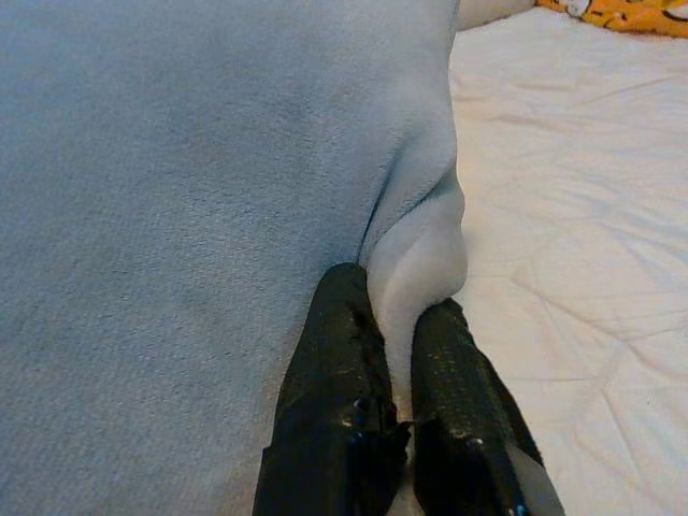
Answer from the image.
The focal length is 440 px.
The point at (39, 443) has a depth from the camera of 7 cm.
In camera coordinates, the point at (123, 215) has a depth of 9 cm.
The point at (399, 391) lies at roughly 7 cm from the camera.
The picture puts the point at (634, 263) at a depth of 35 cm.
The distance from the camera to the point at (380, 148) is 10 cm.
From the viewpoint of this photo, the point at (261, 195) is 10 cm away.
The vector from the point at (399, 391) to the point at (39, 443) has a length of 6 cm.
